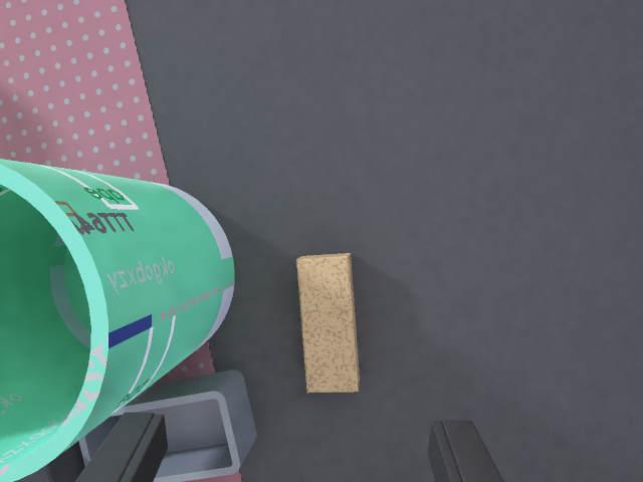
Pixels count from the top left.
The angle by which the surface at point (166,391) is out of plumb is 0°.
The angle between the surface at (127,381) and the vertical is 0°.
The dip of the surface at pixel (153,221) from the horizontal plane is 90°.
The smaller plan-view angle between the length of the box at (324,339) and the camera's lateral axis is 86°.
